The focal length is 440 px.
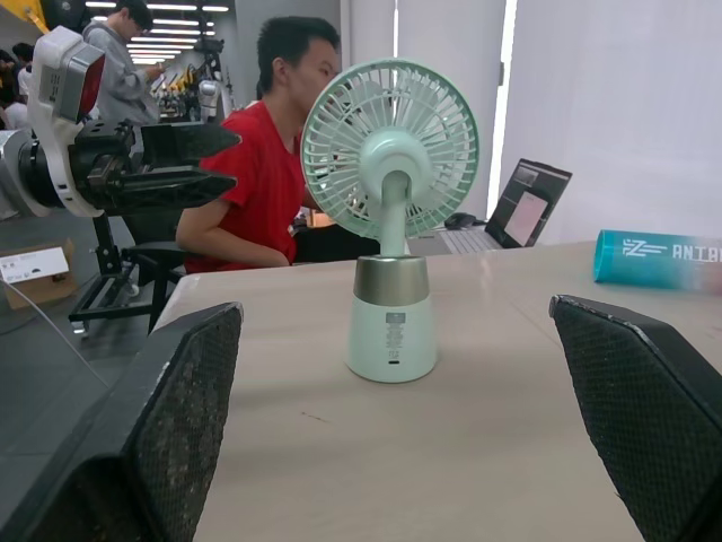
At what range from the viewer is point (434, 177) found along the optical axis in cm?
36.1

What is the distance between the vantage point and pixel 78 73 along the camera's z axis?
261 mm

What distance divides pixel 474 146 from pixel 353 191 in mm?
106

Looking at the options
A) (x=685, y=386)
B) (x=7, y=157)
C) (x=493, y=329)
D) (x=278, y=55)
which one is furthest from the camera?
(x=278, y=55)

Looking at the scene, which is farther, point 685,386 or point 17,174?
point 17,174

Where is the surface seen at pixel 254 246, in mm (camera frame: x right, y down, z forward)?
(-261, -65, 1058)

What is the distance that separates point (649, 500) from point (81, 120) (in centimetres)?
35.1

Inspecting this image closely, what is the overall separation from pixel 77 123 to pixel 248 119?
75.3 cm

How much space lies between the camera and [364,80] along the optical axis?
34.0 cm

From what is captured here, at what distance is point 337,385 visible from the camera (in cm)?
36.0

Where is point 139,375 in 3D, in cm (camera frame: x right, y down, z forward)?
(-3.3, 1.5, 6.5)

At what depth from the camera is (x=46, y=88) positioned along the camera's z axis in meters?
0.262

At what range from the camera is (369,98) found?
1.128 ft

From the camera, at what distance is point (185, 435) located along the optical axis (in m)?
0.068

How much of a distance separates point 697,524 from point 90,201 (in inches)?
13.88

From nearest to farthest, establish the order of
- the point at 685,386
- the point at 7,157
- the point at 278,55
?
the point at 685,386
the point at 7,157
the point at 278,55

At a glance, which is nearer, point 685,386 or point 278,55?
point 685,386

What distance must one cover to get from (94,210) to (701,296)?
0.614 m

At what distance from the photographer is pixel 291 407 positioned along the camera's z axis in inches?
13.19

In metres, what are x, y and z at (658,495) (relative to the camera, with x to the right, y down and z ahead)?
(0.045, 0.033, 0.066)

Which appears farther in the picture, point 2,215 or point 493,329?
point 493,329

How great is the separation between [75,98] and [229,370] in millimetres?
266

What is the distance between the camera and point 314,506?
0.823 feet
